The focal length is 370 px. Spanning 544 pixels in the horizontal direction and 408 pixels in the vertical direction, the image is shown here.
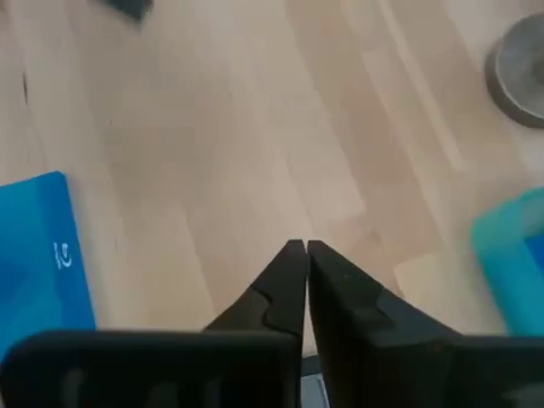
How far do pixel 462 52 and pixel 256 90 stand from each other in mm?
193

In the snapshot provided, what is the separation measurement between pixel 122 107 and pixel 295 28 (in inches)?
6.63

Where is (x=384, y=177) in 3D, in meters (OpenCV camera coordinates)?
(0.093, -0.022, 0.304)

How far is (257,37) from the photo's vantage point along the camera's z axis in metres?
0.328

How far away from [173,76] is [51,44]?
0.114m

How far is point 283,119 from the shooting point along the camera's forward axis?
1.023 feet

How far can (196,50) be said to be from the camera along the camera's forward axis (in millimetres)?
323

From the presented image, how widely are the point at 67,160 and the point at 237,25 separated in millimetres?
189

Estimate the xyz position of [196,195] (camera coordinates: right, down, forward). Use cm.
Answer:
(-6.1, -0.7, 29.4)

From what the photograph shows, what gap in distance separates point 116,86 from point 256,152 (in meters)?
0.135

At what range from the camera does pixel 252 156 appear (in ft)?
0.994

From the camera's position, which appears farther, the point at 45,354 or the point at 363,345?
the point at 363,345

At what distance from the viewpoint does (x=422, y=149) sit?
0.311 m

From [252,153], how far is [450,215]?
6.70 inches

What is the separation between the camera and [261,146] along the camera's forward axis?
30.5 centimetres

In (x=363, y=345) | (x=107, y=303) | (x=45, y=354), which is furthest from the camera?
(x=107, y=303)

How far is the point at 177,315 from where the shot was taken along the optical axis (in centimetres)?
27.3

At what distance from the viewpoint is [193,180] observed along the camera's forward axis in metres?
0.296

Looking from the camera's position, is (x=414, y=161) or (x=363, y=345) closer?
(x=363, y=345)

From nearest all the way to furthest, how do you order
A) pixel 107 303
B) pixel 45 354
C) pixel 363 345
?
pixel 45 354
pixel 363 345
pixel 107 303

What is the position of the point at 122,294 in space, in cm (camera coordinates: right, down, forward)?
(-11.3, 6.8, 27.5)

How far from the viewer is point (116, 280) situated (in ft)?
0.907

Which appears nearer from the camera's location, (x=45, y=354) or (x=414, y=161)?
(x=45, y=354)
